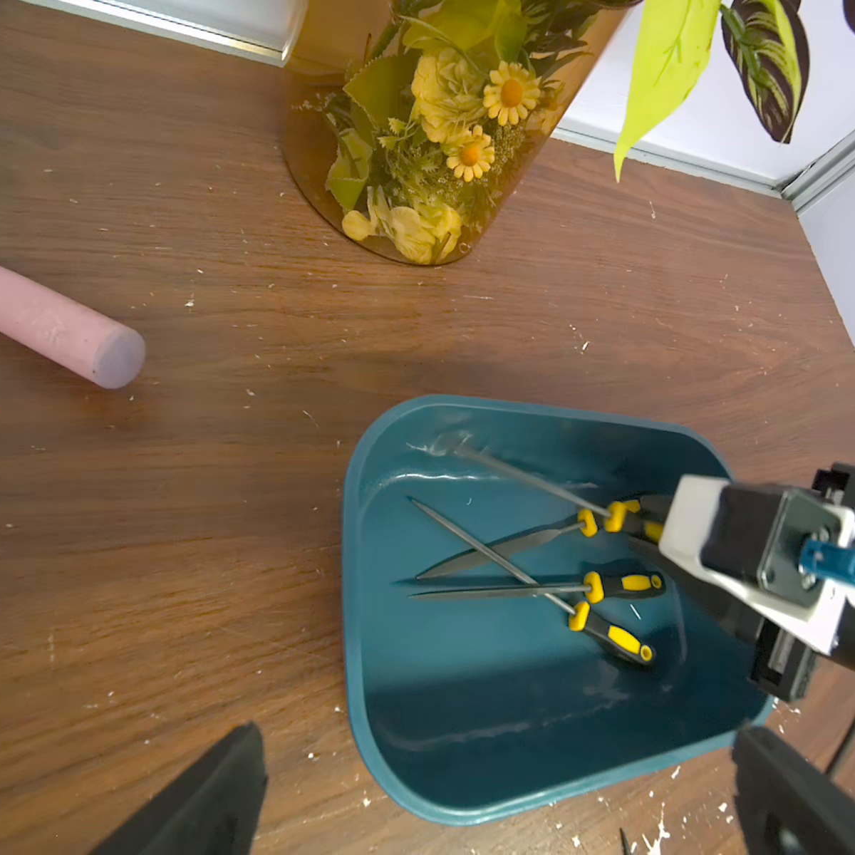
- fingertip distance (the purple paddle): 20.6cm
